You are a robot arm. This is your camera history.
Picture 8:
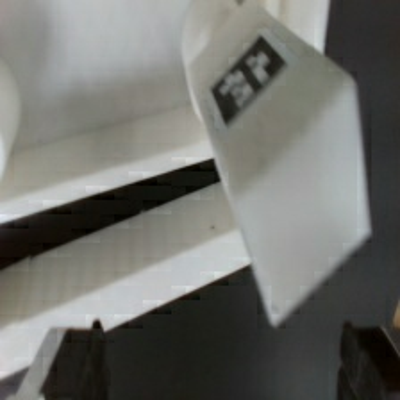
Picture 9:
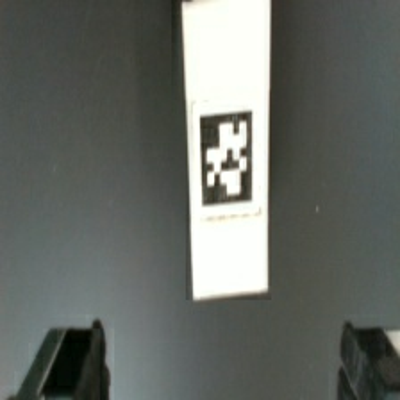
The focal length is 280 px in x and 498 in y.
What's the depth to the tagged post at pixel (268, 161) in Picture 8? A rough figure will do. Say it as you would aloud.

Seven centimetres.

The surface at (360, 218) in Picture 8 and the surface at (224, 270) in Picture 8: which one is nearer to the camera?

The surface at (360, 218) in Picture 8.

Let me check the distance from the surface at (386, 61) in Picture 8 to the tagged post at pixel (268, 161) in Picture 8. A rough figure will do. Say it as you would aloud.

Seventeen centimetres.

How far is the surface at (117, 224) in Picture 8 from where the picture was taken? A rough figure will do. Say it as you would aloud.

Eighteen centimetres.

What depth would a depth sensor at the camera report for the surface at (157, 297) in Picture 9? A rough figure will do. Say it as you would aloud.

Fifteen centimetres.

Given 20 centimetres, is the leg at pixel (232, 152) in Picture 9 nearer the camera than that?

Yes.

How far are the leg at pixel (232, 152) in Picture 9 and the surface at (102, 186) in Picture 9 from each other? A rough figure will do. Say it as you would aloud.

Seven centimetres.

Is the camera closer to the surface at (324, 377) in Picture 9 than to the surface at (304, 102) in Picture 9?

No.

